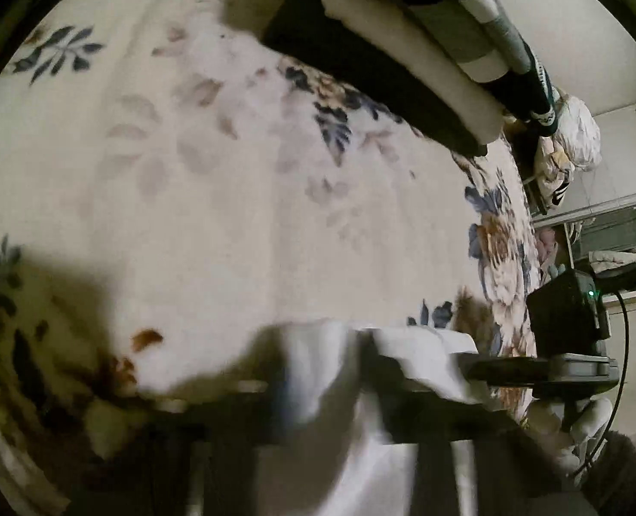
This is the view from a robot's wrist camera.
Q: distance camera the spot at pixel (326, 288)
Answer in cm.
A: approx. 14.3 cm
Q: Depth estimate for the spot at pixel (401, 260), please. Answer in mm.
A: approx. 183 mm
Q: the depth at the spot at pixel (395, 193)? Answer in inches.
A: approx. 7.7 in
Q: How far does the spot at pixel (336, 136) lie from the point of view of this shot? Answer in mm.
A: approx. 173 mm
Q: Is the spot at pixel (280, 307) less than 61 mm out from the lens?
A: no
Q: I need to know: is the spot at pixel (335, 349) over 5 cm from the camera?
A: yes
